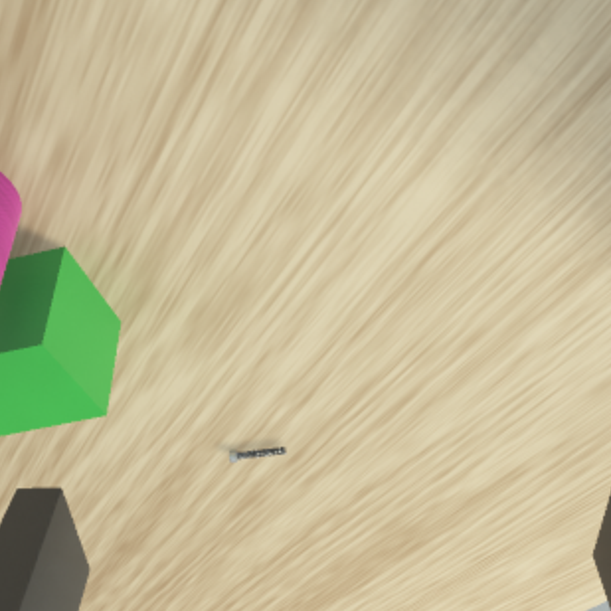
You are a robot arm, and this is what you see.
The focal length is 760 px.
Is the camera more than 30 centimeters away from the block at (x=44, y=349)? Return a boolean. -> false
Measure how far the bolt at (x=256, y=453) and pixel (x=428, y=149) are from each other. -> 18.6 centimeters
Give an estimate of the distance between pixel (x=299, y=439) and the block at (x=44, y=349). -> 15.7 centimeters
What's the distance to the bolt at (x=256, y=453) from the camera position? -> 36.5 centimeters
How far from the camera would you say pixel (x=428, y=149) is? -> 23.6 centimeters
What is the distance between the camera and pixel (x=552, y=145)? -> 23.6 centimeters
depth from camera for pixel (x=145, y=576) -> 48.0 centimeters
